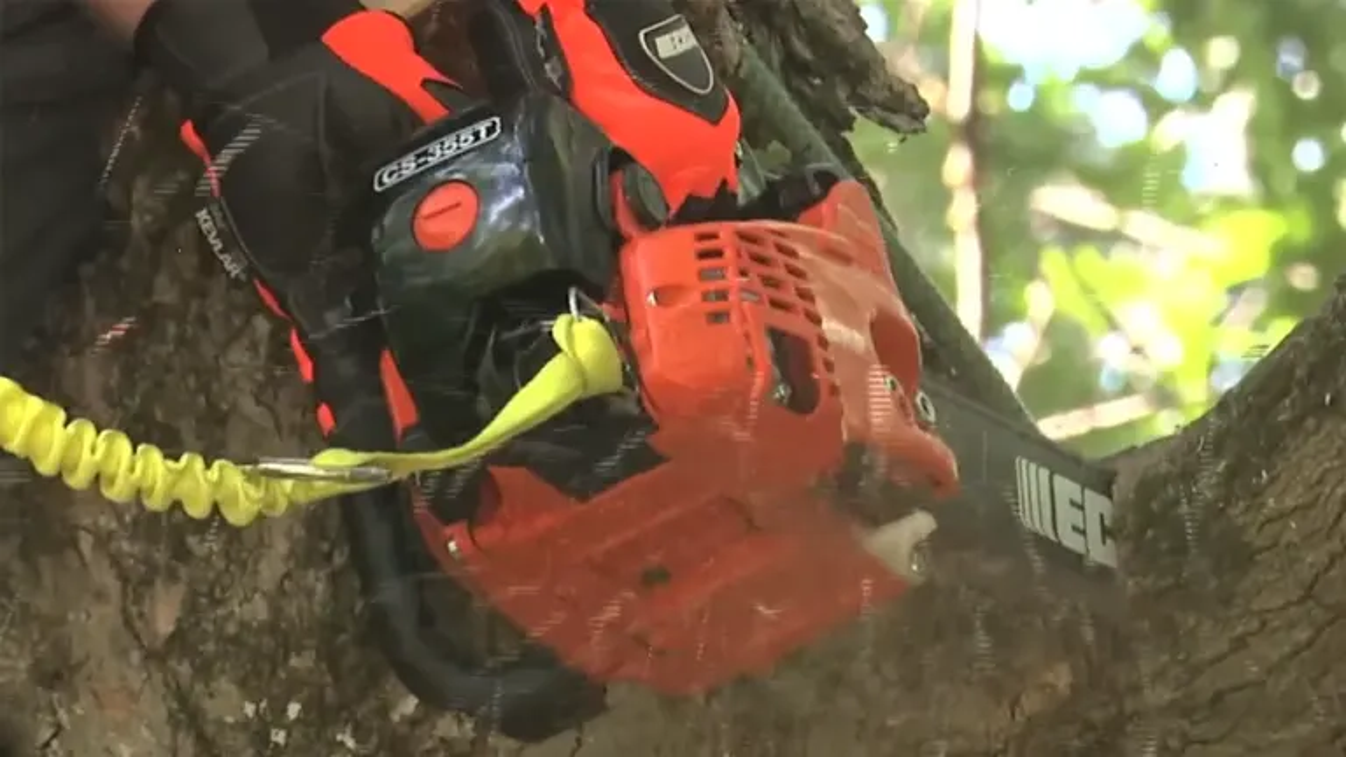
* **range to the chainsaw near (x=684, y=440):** 79.7 cm
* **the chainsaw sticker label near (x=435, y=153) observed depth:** 84.9 cm
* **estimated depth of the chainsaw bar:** 97.4 cm
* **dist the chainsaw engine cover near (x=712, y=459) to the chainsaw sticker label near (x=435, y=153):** 15.3 cm
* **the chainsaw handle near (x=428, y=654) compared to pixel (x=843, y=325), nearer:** Pixel (x=843, y=325)
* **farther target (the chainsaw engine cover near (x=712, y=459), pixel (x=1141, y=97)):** Pixel (x=1141, y=97)
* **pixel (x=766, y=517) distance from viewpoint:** 85.3 cm
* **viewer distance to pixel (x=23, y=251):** 92.3 cm
